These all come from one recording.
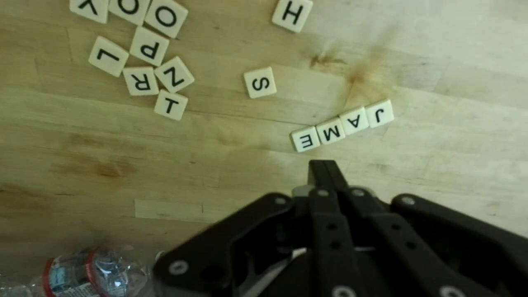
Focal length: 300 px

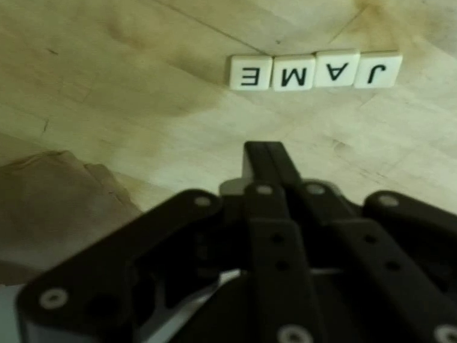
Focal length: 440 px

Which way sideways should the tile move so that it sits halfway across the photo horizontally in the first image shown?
right
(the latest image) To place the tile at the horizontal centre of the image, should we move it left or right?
left
